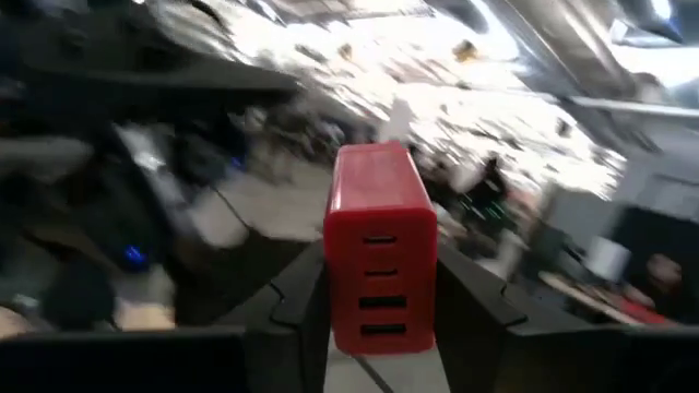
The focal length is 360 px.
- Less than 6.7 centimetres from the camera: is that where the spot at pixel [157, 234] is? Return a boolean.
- false
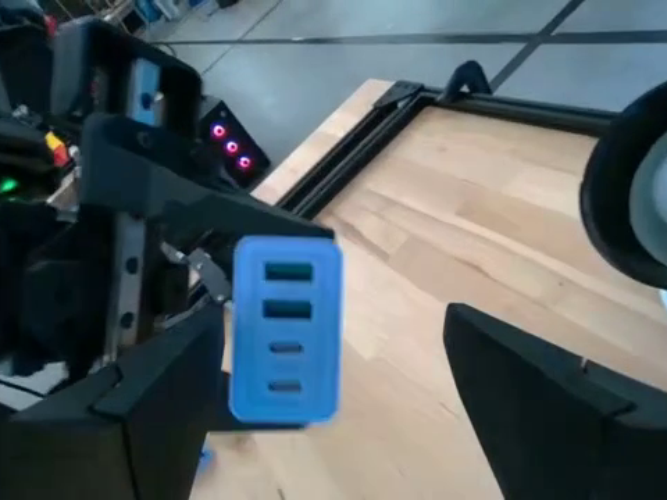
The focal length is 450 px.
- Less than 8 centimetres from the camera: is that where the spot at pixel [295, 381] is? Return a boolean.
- false
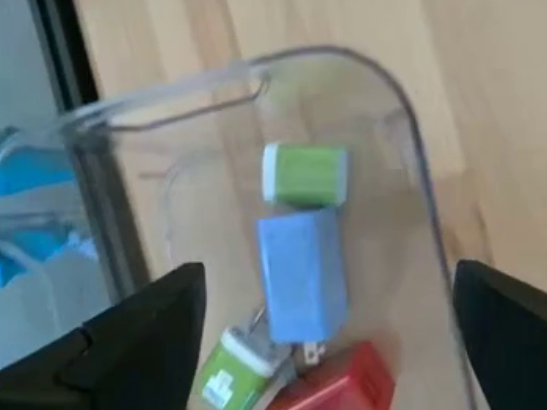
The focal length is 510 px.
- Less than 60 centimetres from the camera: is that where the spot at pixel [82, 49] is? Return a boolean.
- true
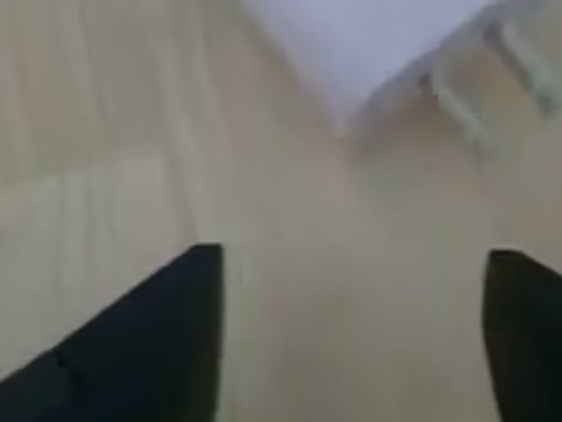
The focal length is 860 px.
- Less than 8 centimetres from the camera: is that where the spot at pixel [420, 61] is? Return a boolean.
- false
